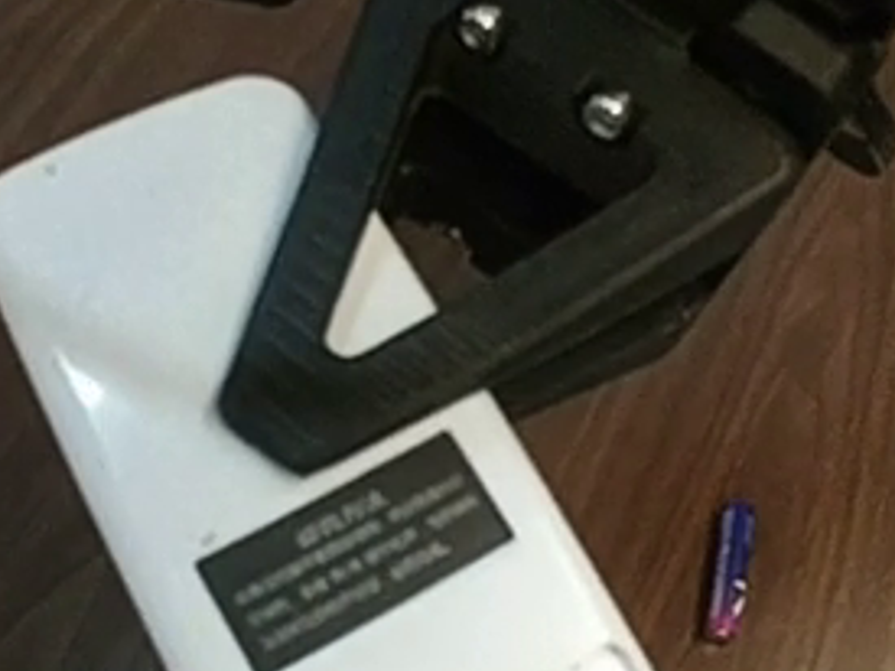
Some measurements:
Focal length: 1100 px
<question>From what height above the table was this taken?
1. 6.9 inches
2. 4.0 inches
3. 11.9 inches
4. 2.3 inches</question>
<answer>3</answer>
